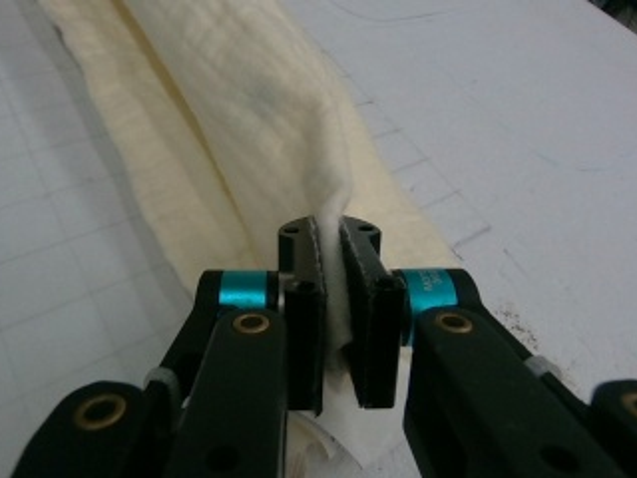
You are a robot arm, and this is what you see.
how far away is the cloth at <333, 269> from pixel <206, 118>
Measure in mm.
About 72 mm.
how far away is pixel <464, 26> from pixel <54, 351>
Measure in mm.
About 282 mm.
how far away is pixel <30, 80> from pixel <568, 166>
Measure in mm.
About 240 mm.
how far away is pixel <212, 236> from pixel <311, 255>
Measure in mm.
About 46 mm.
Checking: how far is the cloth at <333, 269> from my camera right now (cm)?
Its depth is about 9.5 cm.
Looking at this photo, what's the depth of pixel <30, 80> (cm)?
Pixel <30, 80> sits about 15.5 cm away.
